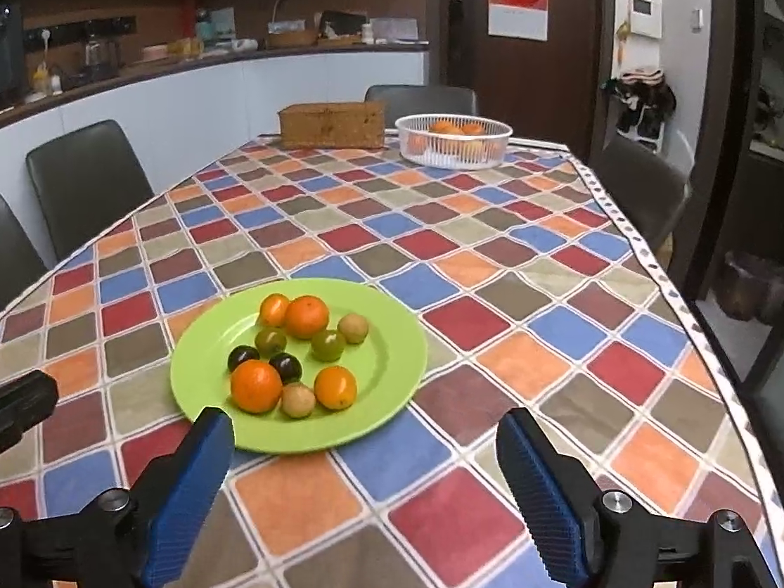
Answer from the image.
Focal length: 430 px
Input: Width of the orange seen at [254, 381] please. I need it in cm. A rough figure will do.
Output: Somewhere near 4 cm.
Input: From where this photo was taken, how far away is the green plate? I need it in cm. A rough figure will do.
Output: Maybe 35 cm.
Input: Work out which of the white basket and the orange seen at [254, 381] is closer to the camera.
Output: That would be the orange.
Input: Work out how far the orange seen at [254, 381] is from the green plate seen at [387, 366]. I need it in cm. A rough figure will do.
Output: Estimated: 11 cm.
